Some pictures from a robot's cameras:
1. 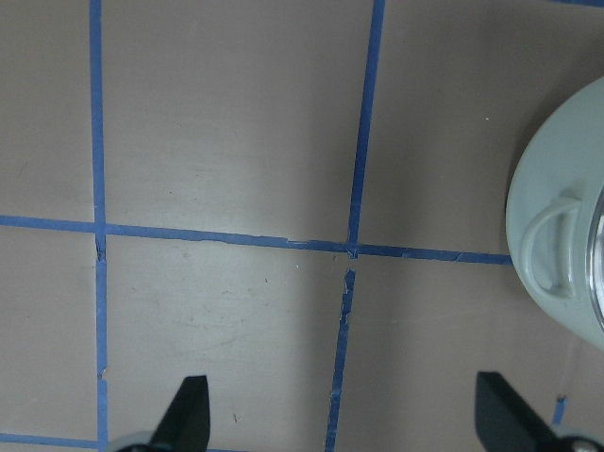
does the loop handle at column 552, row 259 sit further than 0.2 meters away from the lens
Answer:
Yes
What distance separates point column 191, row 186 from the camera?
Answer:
0.404 meters
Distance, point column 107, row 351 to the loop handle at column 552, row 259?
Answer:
0.408 meters
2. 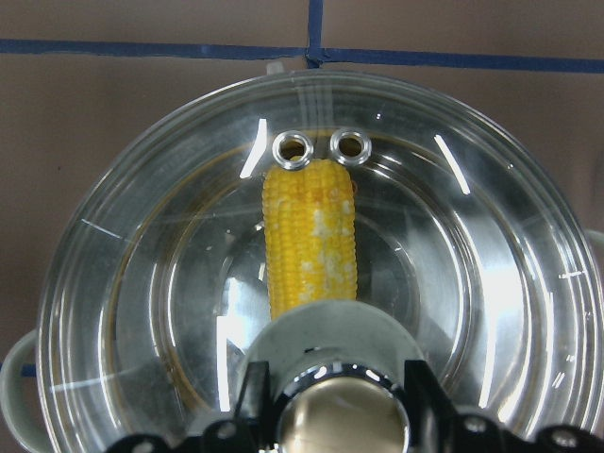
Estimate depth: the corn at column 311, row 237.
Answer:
0.229 meters
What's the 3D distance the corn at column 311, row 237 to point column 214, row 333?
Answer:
0.081 meters
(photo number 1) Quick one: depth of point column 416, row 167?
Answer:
0.403 meters
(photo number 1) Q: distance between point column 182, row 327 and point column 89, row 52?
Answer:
0.265 meters
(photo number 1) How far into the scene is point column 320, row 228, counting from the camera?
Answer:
0.414 meters
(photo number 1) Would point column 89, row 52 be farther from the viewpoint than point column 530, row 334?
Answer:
No
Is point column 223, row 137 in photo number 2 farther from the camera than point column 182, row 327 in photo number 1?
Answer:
No
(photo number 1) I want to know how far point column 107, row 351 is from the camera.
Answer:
0.439 meters
